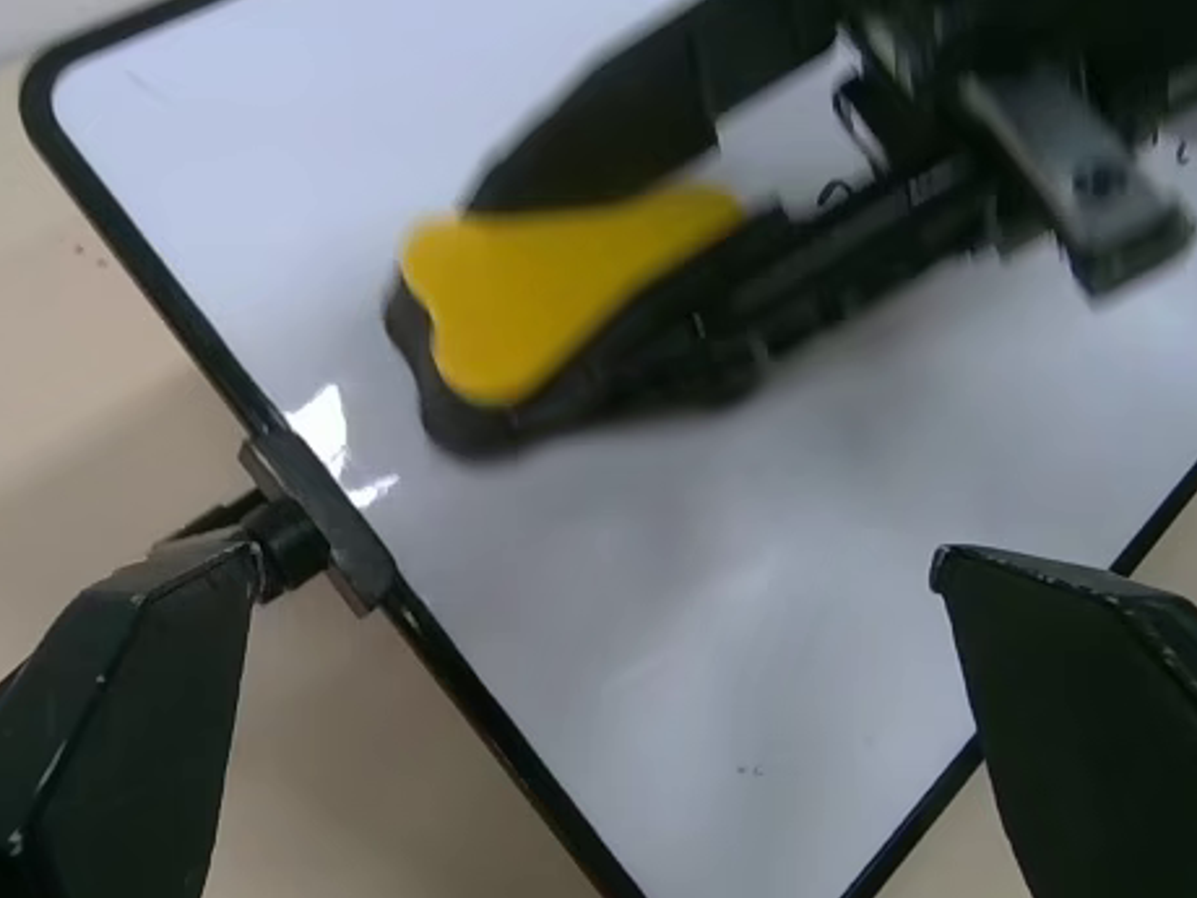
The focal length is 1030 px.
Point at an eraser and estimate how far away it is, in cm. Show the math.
Position in the image: (558, 303)
Edge pixels: (396, 344), (693, 309)
Span in pixels = √((693 - 396)² + (344 - 309)²) = 299 px
True span ≈ 4.6 cm
Distance from the camera = focal length × true span / span in pixels = 1030 × 4.6 / 299 = 15.8 cm
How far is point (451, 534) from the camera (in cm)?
16.0
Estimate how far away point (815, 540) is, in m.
0.181
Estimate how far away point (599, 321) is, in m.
0.156
